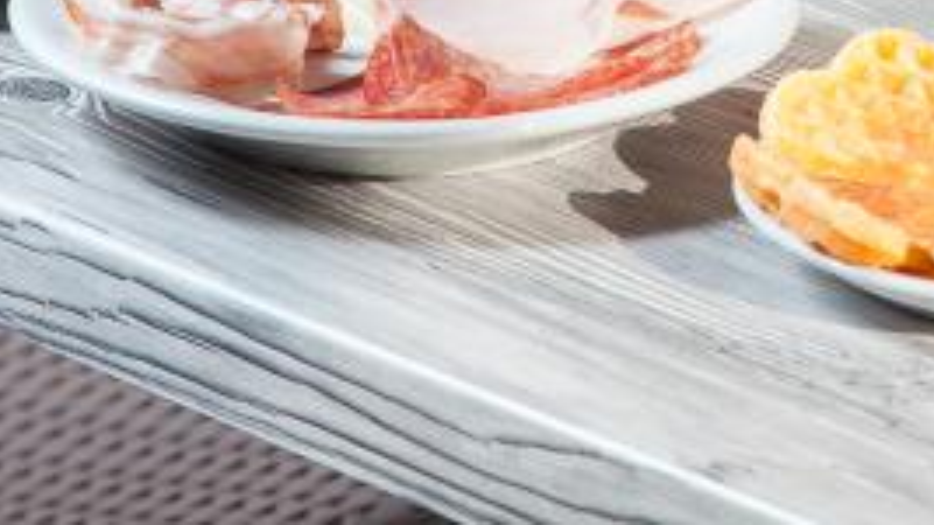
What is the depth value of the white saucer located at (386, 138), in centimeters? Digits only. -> 104.1
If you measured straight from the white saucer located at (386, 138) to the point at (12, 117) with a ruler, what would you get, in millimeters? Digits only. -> 118
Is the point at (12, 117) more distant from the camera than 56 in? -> Nope
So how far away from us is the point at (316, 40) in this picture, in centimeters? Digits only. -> 110.3
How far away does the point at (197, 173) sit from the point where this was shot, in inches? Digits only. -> 42.6
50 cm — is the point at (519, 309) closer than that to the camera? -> Nope
